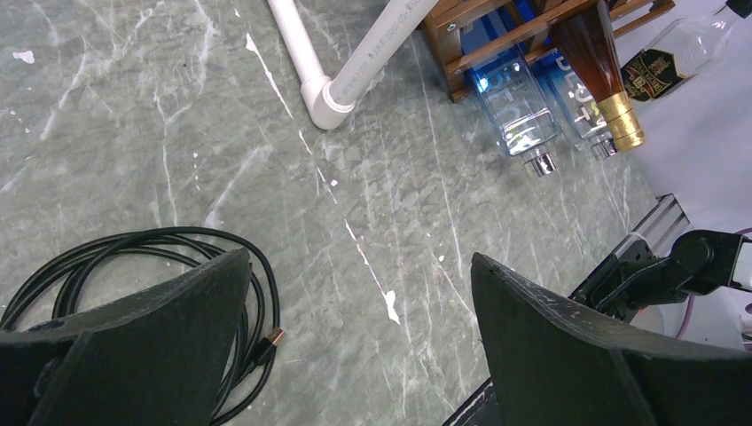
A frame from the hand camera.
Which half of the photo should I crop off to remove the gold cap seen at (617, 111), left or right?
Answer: Right.
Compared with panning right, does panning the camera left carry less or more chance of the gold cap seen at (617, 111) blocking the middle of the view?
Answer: Less.
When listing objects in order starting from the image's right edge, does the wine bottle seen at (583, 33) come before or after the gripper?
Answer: Before.
